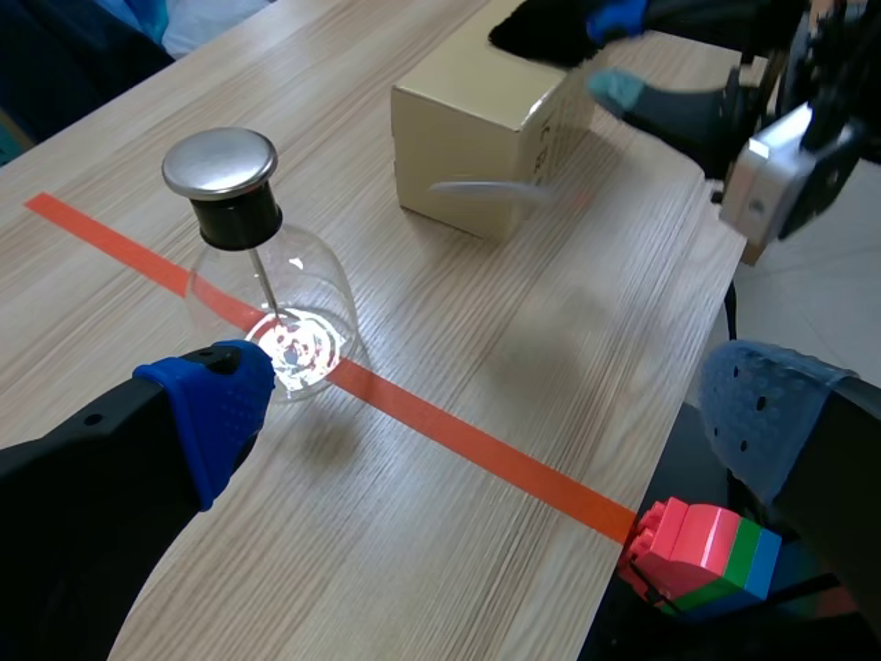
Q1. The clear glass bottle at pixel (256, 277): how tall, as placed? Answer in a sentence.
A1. It's 0.155 m tall.

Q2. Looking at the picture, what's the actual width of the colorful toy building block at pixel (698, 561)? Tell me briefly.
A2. Somewhere near 0.069 m.

